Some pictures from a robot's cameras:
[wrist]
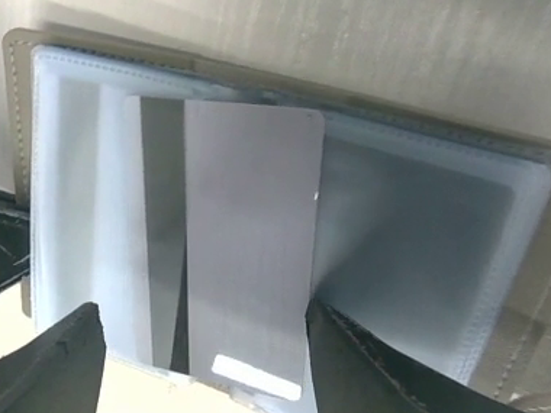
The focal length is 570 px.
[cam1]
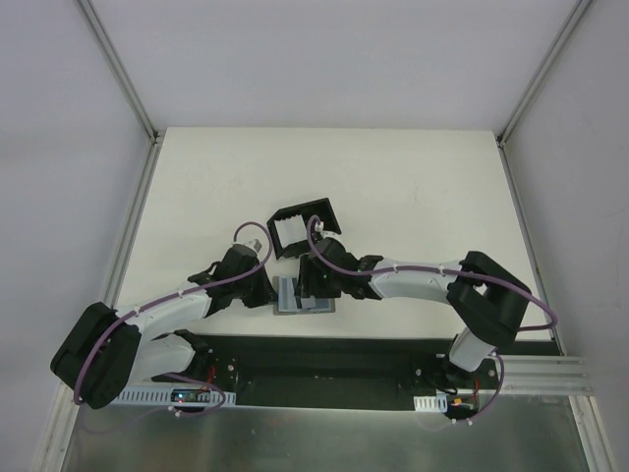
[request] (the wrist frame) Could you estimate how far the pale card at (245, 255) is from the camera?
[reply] approximately 16.0 cm
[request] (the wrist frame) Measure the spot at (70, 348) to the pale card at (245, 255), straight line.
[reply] approximately 6.4 cm
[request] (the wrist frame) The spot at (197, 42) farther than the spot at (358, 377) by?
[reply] approximately 5.5 cm
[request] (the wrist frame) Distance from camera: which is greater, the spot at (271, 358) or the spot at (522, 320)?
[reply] the spot at (271, 358)
